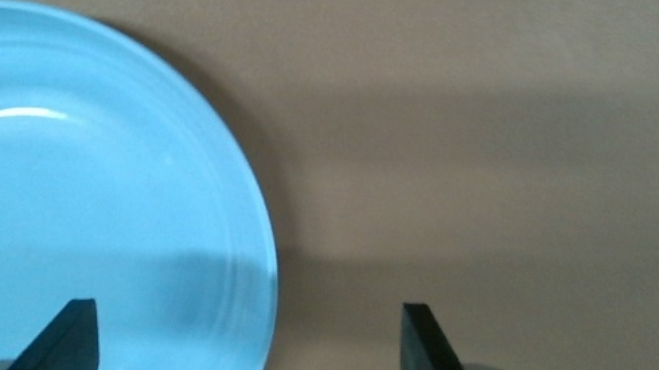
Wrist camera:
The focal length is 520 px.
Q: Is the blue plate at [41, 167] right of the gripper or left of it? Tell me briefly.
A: Left, I think.
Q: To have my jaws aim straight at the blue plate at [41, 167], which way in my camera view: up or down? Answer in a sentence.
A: Go up.
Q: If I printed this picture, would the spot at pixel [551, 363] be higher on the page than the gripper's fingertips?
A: No.
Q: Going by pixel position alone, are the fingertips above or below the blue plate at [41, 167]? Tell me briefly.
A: The fingertips appear below the blue plate at [41, 167] in the image.
